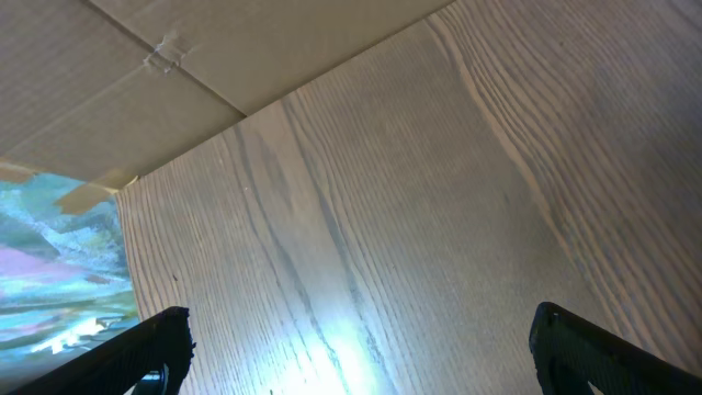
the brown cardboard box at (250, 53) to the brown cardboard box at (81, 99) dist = 6.3 inches
